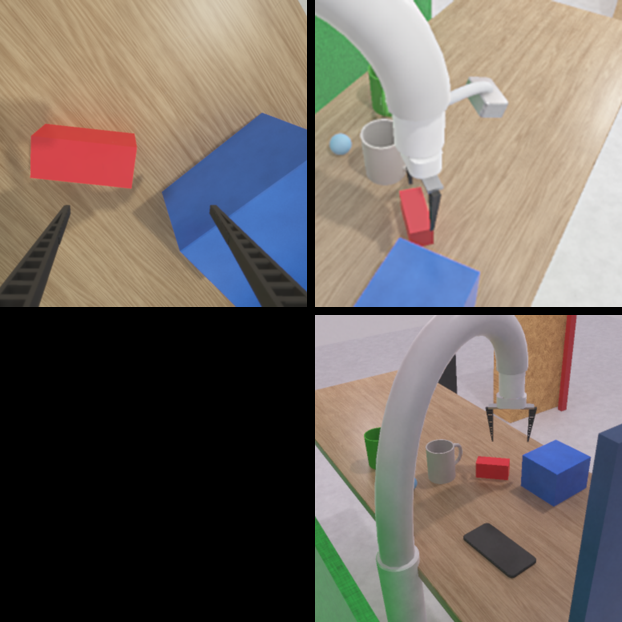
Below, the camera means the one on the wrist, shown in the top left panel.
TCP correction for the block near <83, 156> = Left: 43mm / up: 12mm
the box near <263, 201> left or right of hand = Right
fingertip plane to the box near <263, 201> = 15mm
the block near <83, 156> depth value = 230mm
